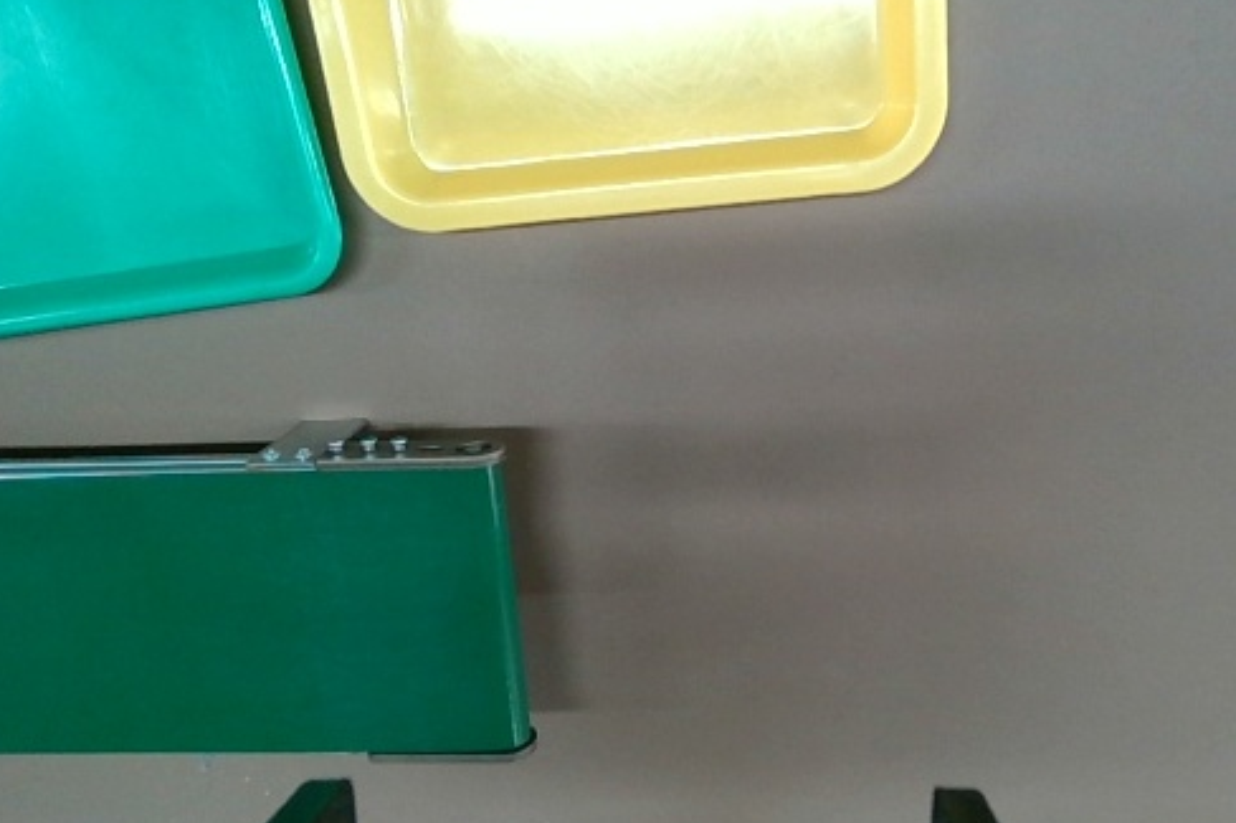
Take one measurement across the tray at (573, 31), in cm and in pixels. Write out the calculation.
True span ≈ 26.4 cm
Edge pixels: (320, 36), (943, 36)
Span in the image = 943 − 320 = 623 px
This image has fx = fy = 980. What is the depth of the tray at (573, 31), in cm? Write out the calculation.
Depth = focal length × true span / span in the image = 980 × 26.4 / 623 = 41.5 cm
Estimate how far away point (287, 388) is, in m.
0.50
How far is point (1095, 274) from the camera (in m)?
0.47
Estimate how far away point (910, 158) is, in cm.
42.6
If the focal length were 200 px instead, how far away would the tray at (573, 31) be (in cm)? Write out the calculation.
Depth = focal length × true span / span in the image = 200 × 26.4 / 623 = 8.5 cm
